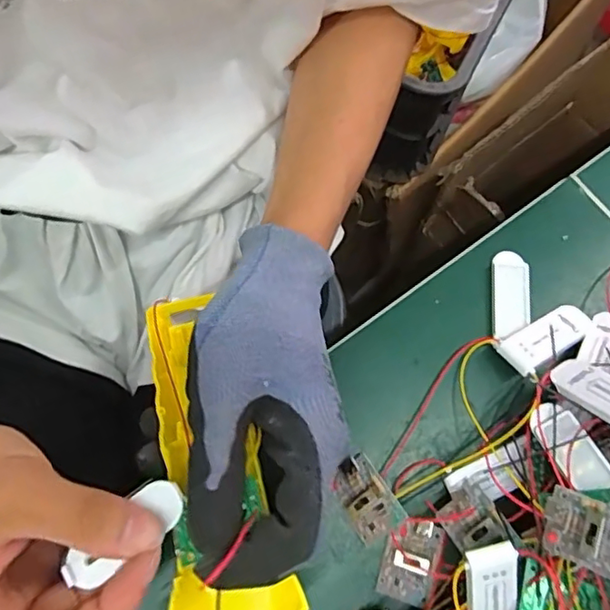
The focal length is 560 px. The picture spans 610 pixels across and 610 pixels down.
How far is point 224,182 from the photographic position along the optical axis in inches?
15.04

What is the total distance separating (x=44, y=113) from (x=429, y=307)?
25.3cm

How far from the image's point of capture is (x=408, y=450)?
0.302m

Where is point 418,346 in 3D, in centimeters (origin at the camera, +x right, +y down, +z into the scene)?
(6.4, 2.2, 31.6)

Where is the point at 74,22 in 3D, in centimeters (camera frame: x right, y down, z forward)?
(-11.9, -14.7, 27.9)

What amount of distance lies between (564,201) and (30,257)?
0.356 meters

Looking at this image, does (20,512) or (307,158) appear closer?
(20,512)

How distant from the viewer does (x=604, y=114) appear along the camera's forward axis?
0.677 meters

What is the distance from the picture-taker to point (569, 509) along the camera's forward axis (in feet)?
0.792

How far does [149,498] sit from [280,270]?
110mm

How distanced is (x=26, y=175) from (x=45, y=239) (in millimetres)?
62

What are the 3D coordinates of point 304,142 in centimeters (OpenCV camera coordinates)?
(0.0, -9.1, 30.5)

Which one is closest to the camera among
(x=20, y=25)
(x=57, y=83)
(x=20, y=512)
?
(x=20, y=512)

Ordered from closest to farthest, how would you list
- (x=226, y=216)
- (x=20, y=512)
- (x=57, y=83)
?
(x=20, y=512), (x=57, y=83), (x=226, y=216)

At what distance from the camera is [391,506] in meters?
0.281

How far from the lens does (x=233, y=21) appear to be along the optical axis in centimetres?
31.7

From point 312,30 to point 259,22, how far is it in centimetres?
3.3

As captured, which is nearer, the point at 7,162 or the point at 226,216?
the point at 7,162

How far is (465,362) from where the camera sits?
1.014 ft

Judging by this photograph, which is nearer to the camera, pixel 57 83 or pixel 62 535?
pixel 62 535

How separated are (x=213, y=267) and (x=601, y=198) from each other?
261 mm

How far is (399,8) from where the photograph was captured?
0.326m

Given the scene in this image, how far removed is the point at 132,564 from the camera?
0.222m
